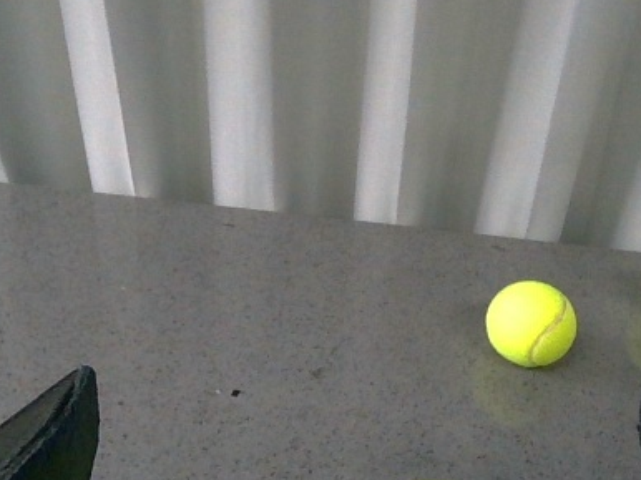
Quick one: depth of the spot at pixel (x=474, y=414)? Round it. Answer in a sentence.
The spot at pixel (x=474, y=414) is at a depth of 19 inches.
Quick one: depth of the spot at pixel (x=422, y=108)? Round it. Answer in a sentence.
The spot at pixel (x=422, y=108) is at a depth of 26 inches.
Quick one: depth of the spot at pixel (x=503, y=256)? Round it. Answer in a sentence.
The spot at pixel (x=503, y=256) is at a depth of 26 inches.
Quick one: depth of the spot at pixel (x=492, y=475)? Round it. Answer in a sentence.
The spot at pixel (x=492, y=475) is at a depth of 17 inches.
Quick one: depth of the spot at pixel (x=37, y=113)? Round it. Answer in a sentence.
The spot at pixel (x=37, y=113) is at a depth of 29 inches.
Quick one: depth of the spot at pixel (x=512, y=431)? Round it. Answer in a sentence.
The spot at pixel (x=512, y=431) is at a depth of 18 inches.
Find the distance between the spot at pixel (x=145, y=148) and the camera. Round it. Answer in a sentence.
The spot at pixel (x=145, y=148) is at a depth of 28 inches.
